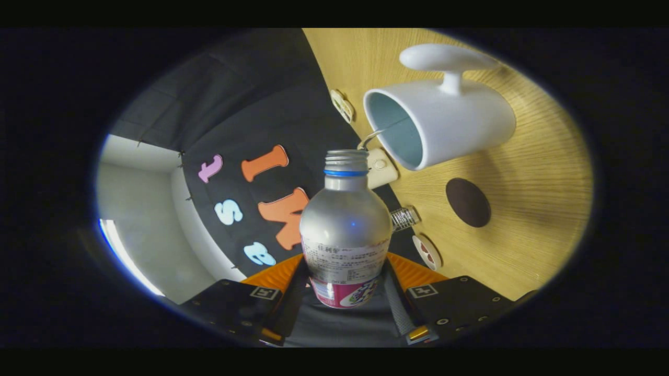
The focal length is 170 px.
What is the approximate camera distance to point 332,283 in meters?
0.110

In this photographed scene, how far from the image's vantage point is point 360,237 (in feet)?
0.313

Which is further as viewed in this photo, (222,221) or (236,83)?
(222,221)

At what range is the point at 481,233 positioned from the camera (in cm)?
21.0

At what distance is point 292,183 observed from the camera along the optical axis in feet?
2.724

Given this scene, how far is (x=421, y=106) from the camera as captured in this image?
8.6 centimetres

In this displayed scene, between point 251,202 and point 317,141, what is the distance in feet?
1.700

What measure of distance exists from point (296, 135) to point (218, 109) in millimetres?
529

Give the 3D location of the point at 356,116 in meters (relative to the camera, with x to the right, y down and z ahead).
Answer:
(0.058, -0.286, 0.490)

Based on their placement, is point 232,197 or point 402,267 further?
point 232,197

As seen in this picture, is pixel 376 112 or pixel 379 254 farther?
pixel 376 112

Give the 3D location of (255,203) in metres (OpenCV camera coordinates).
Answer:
(-0.454, 0.052, 0.858)

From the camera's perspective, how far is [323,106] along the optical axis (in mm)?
753

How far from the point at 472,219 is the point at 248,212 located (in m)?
0.986

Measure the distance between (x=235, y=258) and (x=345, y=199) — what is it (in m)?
1.208

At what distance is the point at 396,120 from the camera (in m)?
0.140

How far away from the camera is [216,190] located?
86.0 cm

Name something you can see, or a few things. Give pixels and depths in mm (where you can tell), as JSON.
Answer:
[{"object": "wooden table", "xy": [533, 219]}, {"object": "dark round coaster", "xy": [468, 202], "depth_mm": 221}, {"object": "silver metal bottle", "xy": [345, 230], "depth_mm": 95}, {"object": "white ceramic cup", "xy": [443, 122], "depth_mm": 88}]
